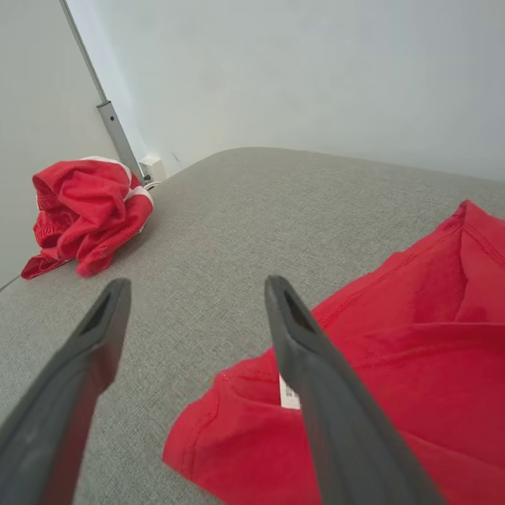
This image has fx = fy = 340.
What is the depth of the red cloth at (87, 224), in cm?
35.4
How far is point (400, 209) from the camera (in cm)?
28.3
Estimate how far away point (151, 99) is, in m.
0.911
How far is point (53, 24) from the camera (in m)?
0.811
